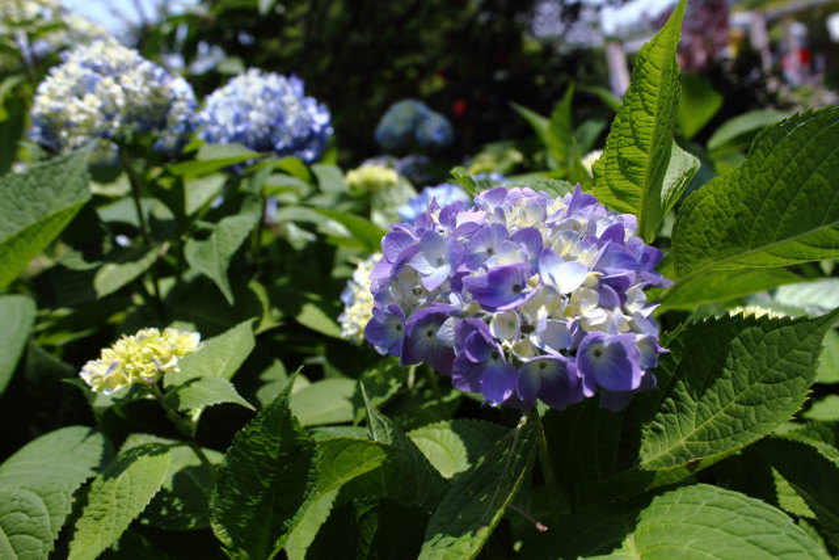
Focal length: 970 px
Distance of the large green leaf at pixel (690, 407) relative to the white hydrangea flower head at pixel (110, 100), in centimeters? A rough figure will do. 53 centimeters
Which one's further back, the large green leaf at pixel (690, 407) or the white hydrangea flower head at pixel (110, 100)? the white hydrangea flower head
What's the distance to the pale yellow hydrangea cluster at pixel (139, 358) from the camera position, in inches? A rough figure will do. 22 inches
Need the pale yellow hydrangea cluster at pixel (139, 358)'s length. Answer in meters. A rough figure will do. 0.07 meters
